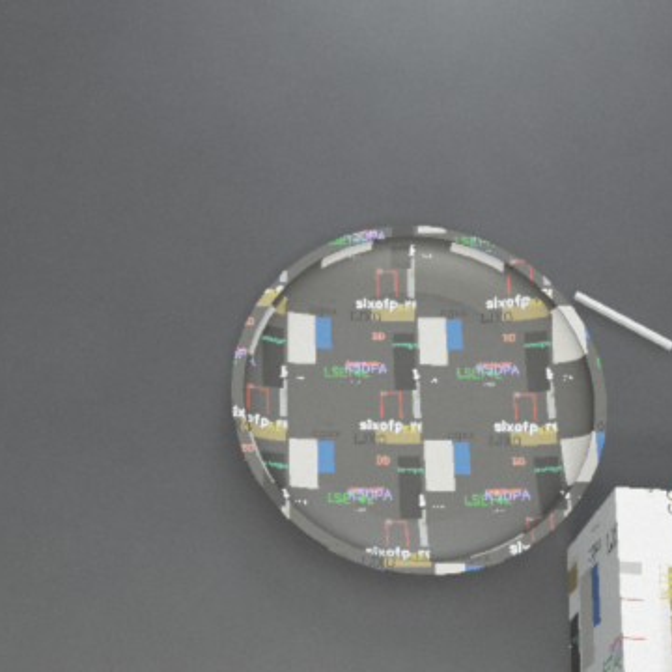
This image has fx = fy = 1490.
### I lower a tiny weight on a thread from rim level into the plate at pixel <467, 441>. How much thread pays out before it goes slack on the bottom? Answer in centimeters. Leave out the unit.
1.4

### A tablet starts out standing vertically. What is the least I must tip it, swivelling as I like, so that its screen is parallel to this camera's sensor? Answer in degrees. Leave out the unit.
65

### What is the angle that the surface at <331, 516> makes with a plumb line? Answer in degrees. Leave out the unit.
68

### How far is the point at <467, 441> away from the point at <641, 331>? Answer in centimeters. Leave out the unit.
9.3

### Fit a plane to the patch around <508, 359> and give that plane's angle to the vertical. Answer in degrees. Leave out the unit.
90

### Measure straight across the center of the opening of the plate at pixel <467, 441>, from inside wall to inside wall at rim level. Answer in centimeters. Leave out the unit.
14.5

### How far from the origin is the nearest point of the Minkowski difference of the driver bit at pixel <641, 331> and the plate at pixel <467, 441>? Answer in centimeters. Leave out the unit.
1.4

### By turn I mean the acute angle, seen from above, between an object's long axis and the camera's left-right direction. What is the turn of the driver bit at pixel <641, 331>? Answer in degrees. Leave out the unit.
30

